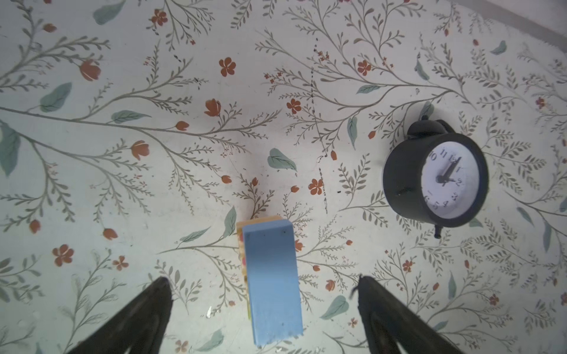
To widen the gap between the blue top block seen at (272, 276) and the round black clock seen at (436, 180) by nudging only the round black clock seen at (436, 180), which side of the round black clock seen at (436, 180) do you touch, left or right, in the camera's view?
left
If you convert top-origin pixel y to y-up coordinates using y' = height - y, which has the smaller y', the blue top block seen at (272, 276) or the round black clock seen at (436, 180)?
the blue top block
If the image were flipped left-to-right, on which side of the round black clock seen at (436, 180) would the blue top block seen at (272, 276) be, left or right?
right
